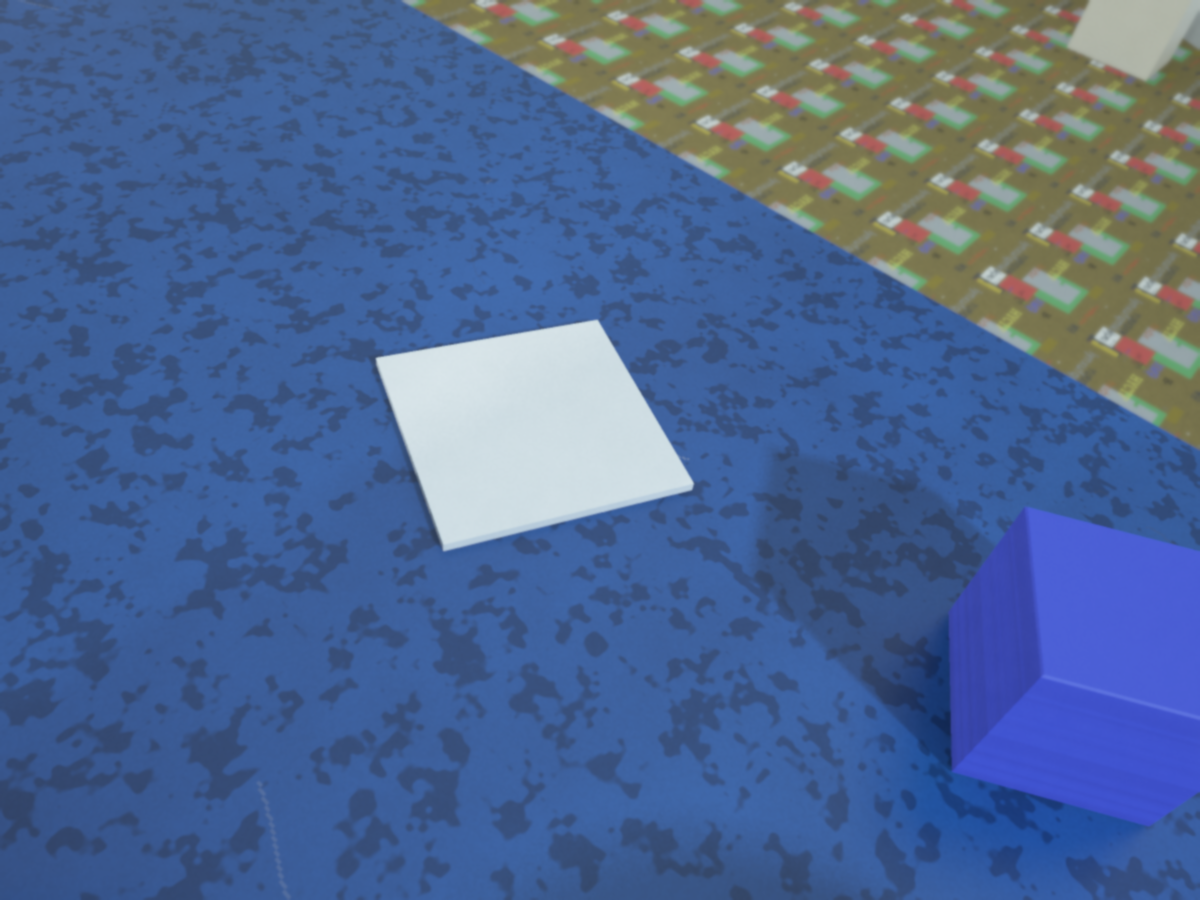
Measured across, the tile at (527, 432) comes to 2.2 inches.
When the cube at (1080, 668) and the tile at (527, 432) are compared by camera distance, the farther is the tile.
